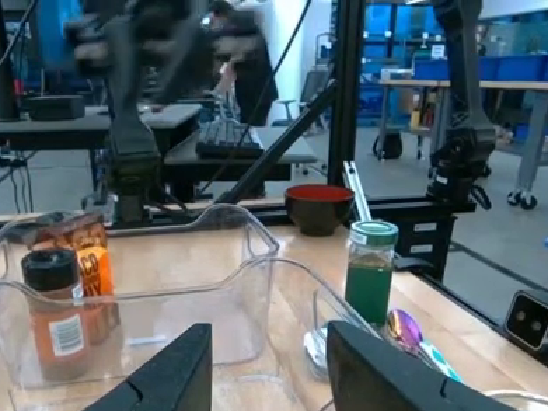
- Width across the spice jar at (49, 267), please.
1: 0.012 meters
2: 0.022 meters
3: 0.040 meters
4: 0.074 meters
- 3: 0.040 meters
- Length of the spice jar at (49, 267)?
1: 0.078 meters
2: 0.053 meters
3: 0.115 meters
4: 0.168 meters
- 3: 0.115 meters
